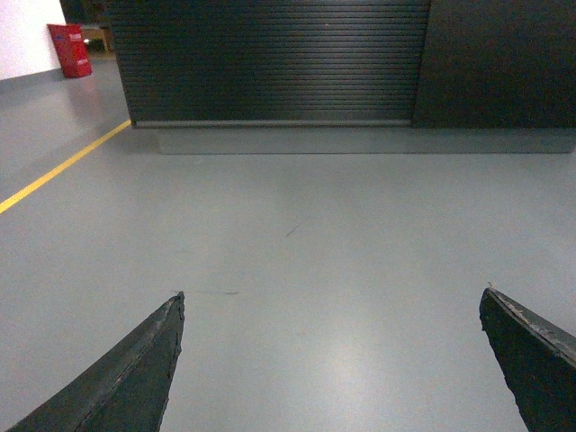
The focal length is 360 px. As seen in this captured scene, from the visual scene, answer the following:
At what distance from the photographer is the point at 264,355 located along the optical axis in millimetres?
773

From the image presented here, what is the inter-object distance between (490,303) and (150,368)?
8.3 cm

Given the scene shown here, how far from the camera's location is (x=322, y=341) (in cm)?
79.9

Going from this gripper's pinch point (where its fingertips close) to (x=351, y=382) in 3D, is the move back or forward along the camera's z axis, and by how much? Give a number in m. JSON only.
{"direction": "forward", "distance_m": 0.616}

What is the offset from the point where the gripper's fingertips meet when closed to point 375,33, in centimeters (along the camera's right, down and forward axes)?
(31.1, -78.4, 134.1)

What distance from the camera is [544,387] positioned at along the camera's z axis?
7.4 cm

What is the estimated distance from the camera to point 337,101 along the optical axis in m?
1.59

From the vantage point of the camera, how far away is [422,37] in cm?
143.6

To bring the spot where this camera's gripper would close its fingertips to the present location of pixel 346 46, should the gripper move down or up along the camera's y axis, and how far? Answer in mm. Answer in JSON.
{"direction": "up", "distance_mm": 750}

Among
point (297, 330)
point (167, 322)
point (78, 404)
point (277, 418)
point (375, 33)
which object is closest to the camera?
point (78, 404)

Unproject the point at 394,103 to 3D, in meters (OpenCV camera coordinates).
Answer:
(0.434, -0.524, 1.582)

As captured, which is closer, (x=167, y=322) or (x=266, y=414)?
(x=167, y=322)

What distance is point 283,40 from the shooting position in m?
1.49

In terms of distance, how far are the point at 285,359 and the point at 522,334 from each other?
737 millimetres

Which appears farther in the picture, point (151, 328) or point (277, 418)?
point (277, 418)

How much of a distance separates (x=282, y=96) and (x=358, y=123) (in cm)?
37.0

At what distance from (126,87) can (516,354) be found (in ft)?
6.15

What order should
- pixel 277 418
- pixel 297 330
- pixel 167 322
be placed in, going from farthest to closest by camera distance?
pixel 297 330
pixel 277 418
pixel 167 322

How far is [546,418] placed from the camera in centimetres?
7.5

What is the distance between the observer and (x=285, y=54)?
4.999 ft

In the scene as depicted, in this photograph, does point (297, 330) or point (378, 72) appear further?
point (378, 72)

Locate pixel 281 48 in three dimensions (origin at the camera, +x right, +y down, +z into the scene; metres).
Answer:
(-0.061, -0.736, 1.510)

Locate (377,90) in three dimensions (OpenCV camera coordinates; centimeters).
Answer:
(35.3, -57.5, 155.8)

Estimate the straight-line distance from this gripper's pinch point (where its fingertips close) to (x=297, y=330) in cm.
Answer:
76.5

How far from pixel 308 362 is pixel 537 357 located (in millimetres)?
731

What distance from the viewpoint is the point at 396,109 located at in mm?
1595

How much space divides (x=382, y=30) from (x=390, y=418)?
1.38m
